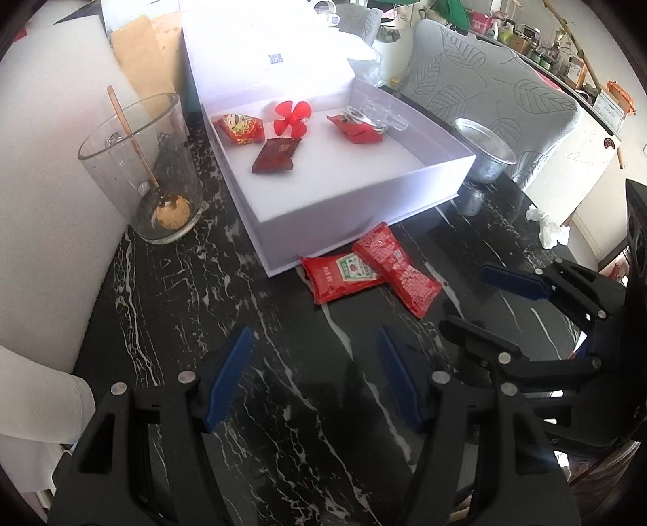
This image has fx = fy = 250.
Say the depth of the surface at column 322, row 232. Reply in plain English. The camera is 17.3 centimeters from the surface at column 322, row 232.
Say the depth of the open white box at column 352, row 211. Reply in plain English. The camera is 16.8 centimeters from the open white box at column 352, row 211.
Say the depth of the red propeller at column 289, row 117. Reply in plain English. The camera is 26.3 centimeters from the red propeller at column 289, row 117.
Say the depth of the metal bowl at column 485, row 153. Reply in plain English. The camera is 21.3 centimeters from the metal bowl at column 485, row 153.
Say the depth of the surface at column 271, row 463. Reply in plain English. The camera is 11.4 centimeters from the surface at column 271, row 463.
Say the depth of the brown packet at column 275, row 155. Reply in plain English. The camera is 23.6 centimeters from the brown packet at column 275, row 155.
